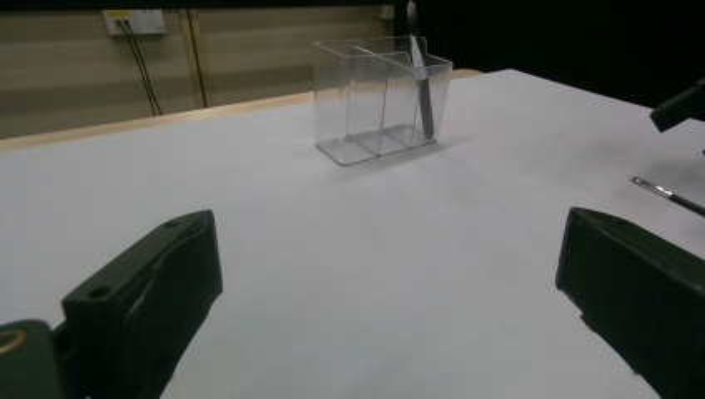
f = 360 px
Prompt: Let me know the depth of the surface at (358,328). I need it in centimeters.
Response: About 19.5cm.

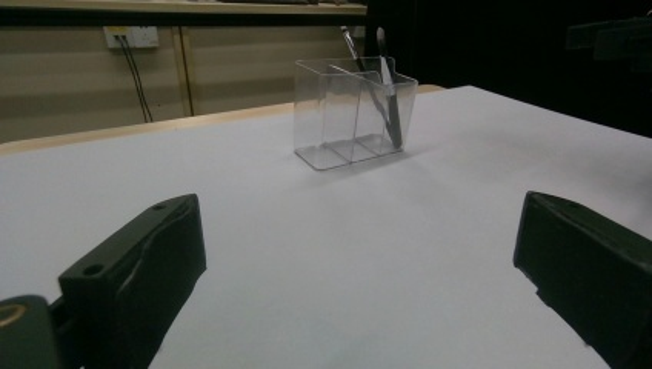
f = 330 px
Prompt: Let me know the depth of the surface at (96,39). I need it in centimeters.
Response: About 116.2cm.

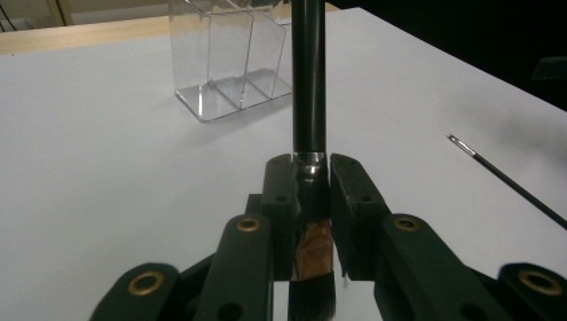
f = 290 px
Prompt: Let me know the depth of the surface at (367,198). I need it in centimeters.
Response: About 7.7cm.

